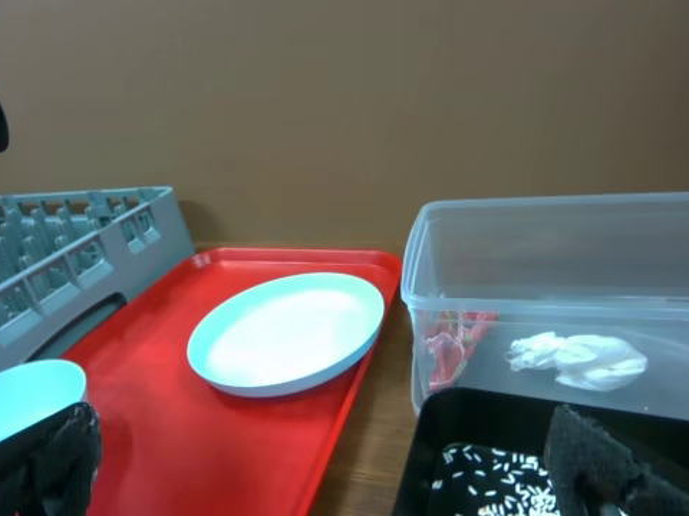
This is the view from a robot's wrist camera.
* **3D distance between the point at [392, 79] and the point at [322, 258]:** 0.227 m
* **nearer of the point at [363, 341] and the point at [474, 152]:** the point at [363, 341]
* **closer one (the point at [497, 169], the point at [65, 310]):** the point at [65, 310]
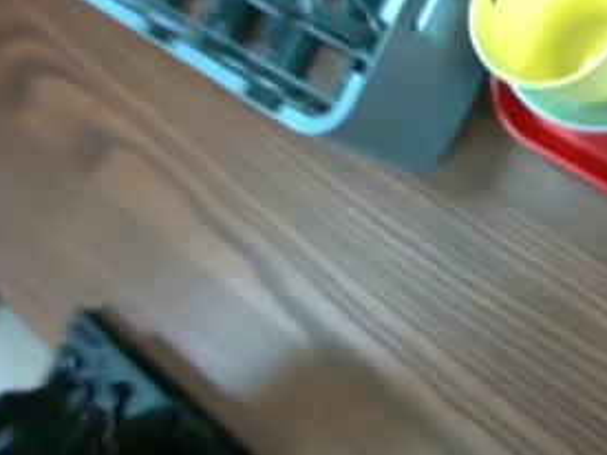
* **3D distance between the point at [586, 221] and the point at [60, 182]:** 0.454 m
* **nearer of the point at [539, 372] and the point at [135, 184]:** the point at [539, 372]
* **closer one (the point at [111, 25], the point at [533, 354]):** the point at [533, 354]
